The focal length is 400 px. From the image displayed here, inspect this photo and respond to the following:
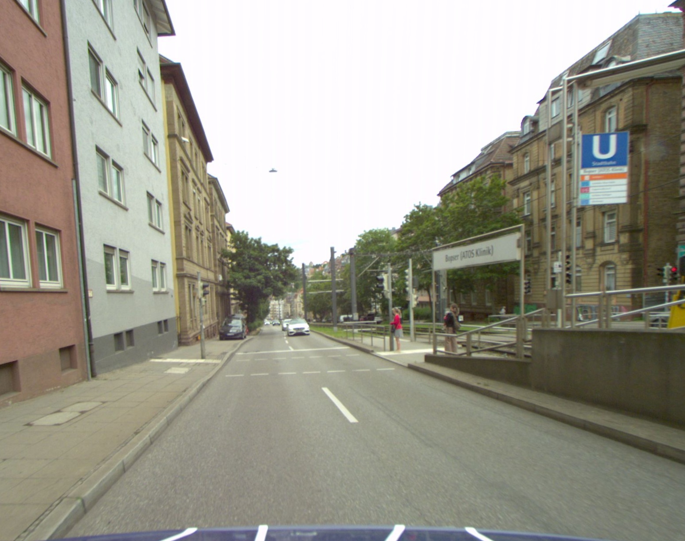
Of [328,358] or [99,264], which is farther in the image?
[328,358]

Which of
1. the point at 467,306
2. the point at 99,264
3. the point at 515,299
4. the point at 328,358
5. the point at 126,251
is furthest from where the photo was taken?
the point at 467,306

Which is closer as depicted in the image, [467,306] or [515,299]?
[515,299]

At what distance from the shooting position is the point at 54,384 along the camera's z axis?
279 inches

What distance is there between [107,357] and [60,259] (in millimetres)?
3235

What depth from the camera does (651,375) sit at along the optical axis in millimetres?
5325

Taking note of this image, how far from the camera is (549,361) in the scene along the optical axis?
700 centimetres

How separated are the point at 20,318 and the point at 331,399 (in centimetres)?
615

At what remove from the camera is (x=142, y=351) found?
42.7 feet

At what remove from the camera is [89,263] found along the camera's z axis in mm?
9380

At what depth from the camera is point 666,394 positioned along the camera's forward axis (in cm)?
517

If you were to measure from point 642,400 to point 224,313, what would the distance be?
39.0 metres

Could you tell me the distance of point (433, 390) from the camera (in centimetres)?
911

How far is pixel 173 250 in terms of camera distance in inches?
852

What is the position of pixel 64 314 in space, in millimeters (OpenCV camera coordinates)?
(-6120, 908, 7826)

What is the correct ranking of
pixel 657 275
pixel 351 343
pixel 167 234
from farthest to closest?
pixel 657 275, pixel 351 343, pixel 167 234

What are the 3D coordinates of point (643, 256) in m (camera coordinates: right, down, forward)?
(18.86, -0.61, 30.93)

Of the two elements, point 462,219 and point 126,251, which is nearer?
point 126,251

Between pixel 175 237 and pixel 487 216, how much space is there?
2831 cm

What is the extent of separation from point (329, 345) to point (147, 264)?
36.6ft

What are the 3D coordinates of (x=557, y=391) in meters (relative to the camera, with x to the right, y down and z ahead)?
(3.22, 1.91, 6.83)

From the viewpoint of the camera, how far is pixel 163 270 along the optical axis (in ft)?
57.5

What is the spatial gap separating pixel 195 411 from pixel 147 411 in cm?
94
